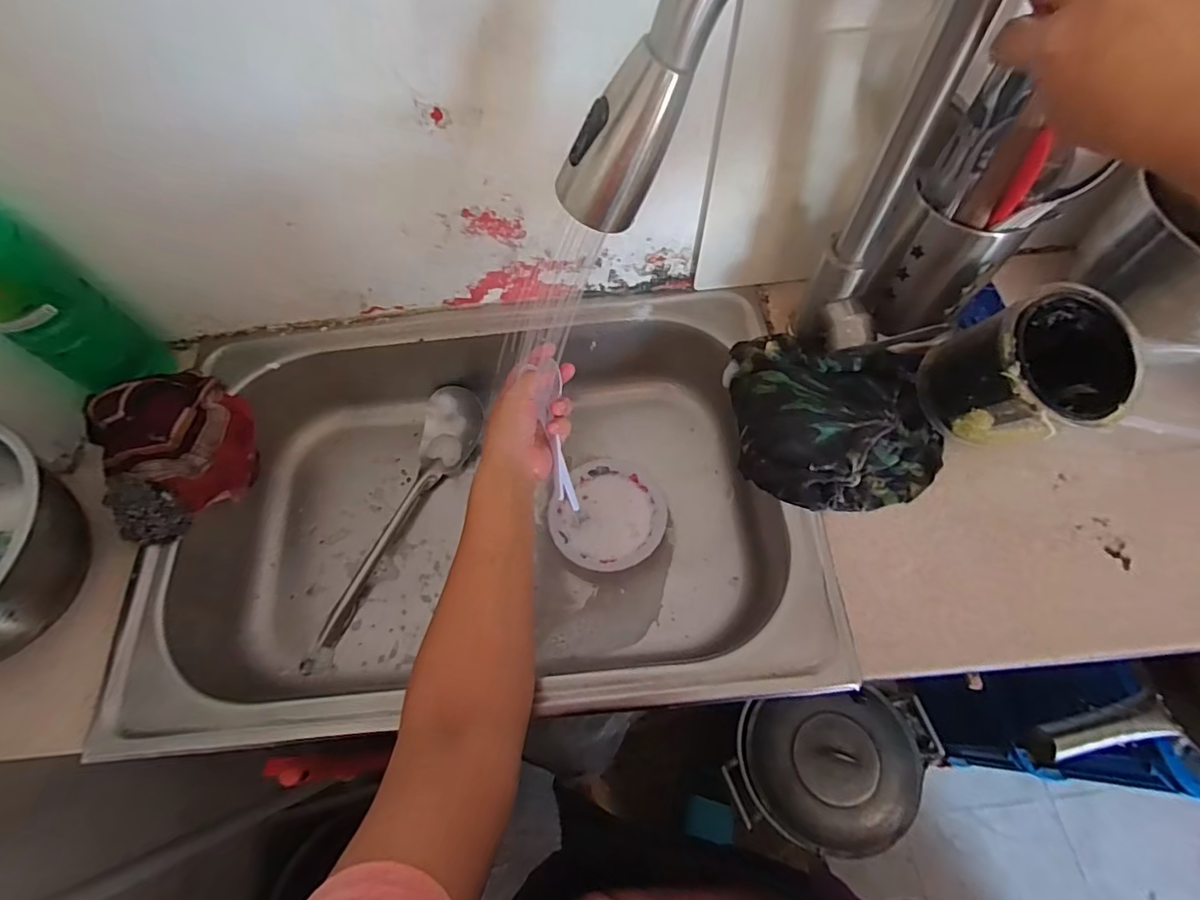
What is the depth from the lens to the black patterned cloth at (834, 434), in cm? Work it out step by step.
Opposite edges: (738, 440), (945, 440)
Real size parallel to the image plane: about 19.0 cm
Size in pixels = 945 - 738 = 207 px
Focal length: about 550 px
Depth = focal length * real size / size in pixels = 550 * 19.0 / 207 = 50.5 cm
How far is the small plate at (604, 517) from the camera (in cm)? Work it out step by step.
Opposite edges: (546, 515), (669, 515)
Real size parallel to the image plane: about 13.5 cm
Size in pixels = 669 - 546 = 123 px
Depth = focal length * real size / size in pixels = 550 * 13.5 / 123 = 60.4 cm
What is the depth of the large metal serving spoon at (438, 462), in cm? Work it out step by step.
Opposite edges: (462, 385), (323, 669)
Real size parallel to the image plane: about 34.9 cm
Size in pixels = sqrt((462 - 323)^2 + (669 - 385)^2) = 316 px
Depth = focal length * real size / size in pixels = 550 * 34.9 / 316 = 60.7 cm
